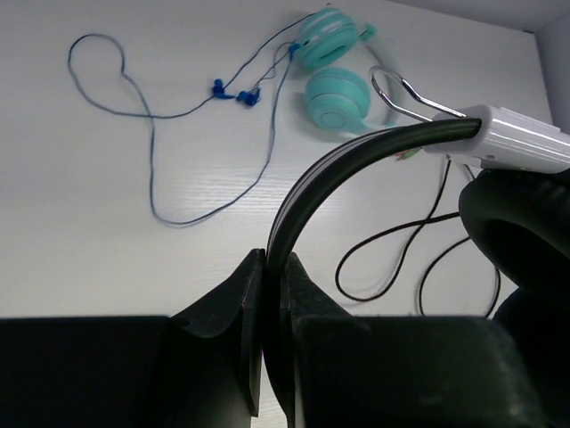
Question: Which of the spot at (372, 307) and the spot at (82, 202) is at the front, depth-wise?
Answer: spot at (82, 202)

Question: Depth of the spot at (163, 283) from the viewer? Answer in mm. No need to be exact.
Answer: 388

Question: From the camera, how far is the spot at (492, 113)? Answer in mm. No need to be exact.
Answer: 112

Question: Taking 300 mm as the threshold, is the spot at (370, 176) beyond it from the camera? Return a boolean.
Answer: True

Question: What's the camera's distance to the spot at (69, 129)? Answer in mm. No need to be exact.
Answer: 379

